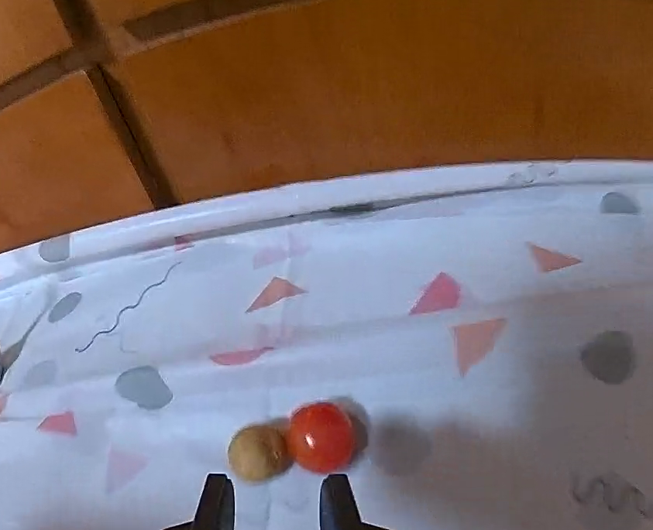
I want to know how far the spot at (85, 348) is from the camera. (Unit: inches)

11 inches

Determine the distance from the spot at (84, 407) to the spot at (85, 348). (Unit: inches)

2 inches

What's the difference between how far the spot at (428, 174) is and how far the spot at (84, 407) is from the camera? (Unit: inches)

3 inches

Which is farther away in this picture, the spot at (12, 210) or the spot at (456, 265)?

The spot at (12, 210)

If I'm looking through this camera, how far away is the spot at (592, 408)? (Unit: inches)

7 inches

